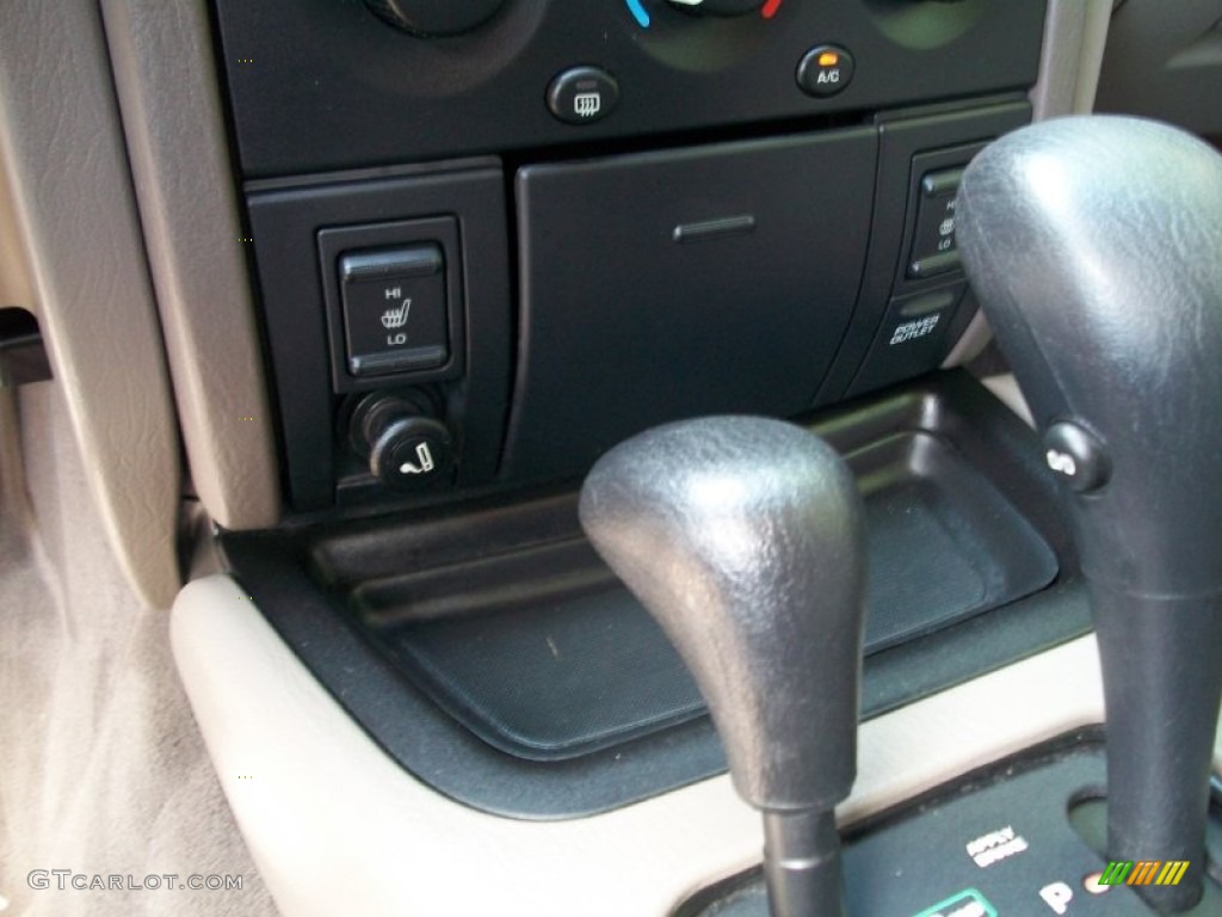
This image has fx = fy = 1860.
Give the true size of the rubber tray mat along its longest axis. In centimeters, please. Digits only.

17.9

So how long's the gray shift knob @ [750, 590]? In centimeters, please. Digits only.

7.9

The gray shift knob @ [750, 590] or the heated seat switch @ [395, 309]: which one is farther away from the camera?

heated seat switch

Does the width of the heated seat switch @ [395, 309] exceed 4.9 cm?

no

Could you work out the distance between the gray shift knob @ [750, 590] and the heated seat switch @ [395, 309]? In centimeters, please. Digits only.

15.1

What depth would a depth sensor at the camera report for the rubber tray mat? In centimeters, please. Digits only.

50.8

